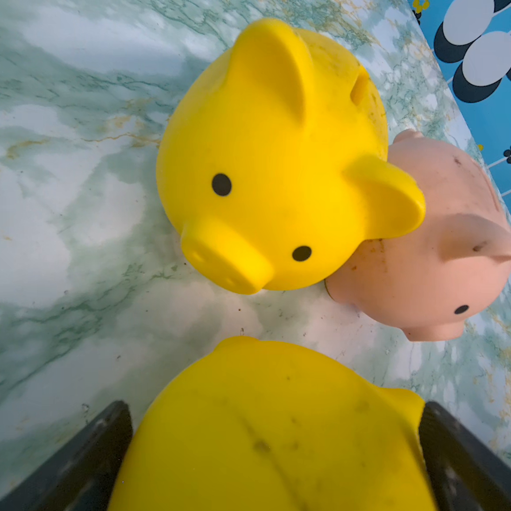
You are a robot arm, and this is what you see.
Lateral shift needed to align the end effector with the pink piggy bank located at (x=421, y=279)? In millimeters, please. right 79 millimeters
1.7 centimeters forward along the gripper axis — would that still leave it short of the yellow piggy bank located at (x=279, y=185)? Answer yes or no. yes
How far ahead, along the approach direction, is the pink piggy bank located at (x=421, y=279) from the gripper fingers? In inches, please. about 3 inches
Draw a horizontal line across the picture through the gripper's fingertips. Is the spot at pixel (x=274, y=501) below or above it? below
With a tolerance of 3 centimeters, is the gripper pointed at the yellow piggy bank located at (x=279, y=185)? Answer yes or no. no
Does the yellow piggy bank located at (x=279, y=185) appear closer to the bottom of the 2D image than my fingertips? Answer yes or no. no
